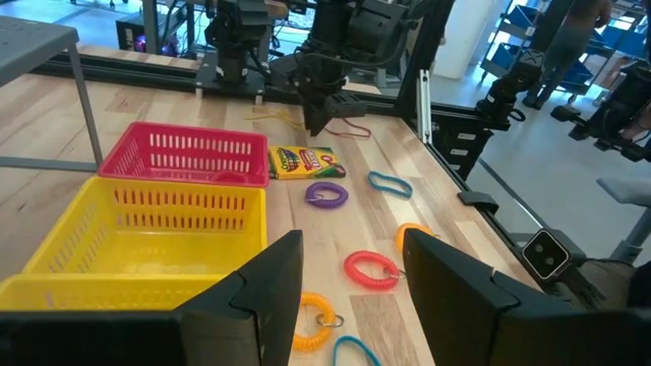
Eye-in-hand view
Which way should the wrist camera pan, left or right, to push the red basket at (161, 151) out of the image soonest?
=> right
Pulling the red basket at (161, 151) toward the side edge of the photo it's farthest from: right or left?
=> right
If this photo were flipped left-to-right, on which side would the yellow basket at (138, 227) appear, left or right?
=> right
